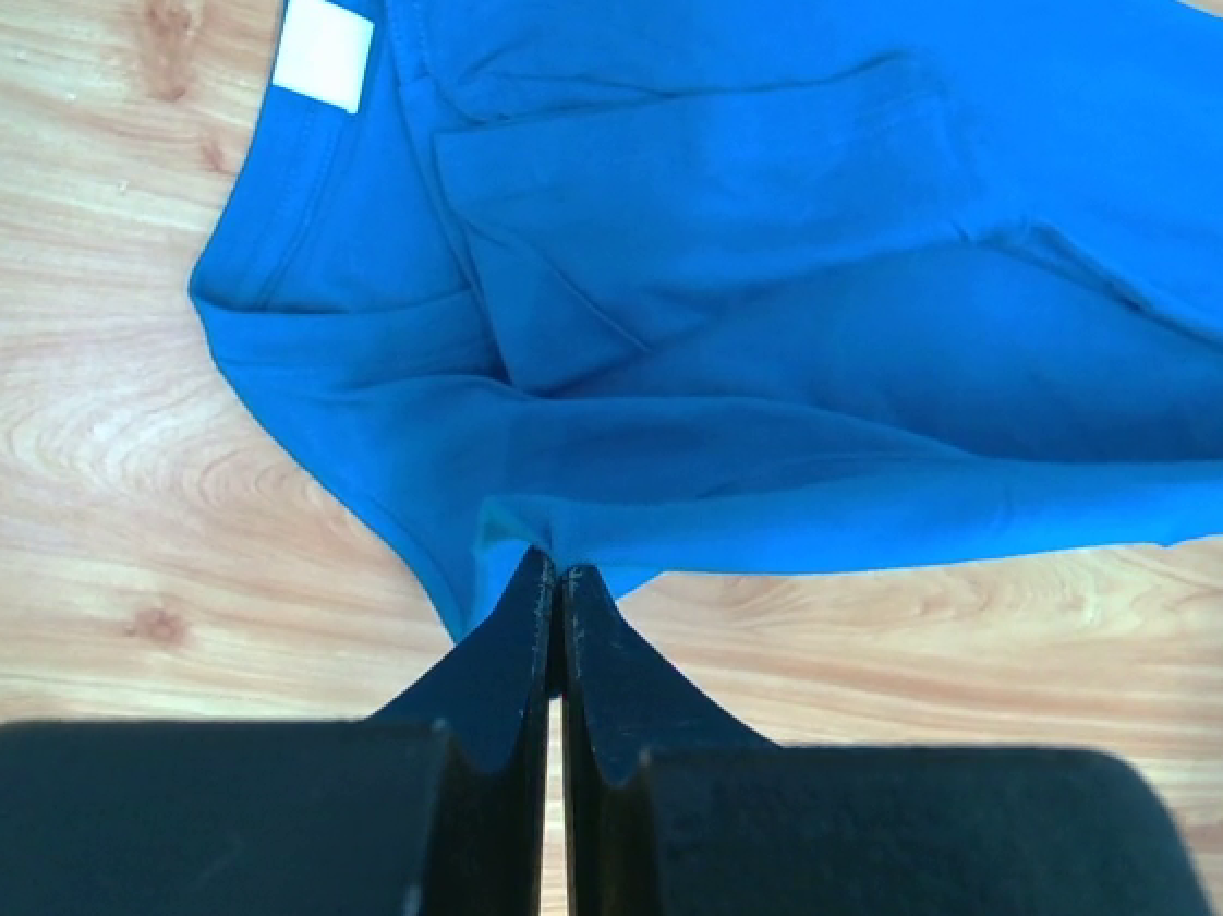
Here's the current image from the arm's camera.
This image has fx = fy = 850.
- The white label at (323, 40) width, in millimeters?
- Maybe 23 millimeters.
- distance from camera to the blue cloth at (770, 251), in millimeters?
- I'd say 278 millimeters.
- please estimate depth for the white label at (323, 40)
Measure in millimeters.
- It's 237 millimeters away.
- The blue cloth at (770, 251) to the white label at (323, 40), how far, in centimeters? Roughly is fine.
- That's roughly 15 centimeters.
